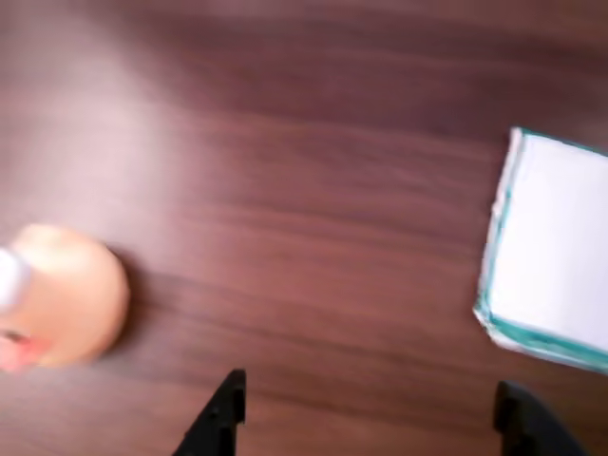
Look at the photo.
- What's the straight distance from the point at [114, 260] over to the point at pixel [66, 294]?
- 3.6 cm
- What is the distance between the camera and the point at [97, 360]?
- 20.8 cm
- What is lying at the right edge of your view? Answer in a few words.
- A white square pad with teal edges
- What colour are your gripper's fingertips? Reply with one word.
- Black
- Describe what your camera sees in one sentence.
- A blurry view of a dark reddish-brown wood-grain surface with a white, teal-edged square pad on the right, a rounded peach-orange object with a white part on the left, and two dark gripper tips at the bottom.
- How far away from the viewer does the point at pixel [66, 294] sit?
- 17.2 cm
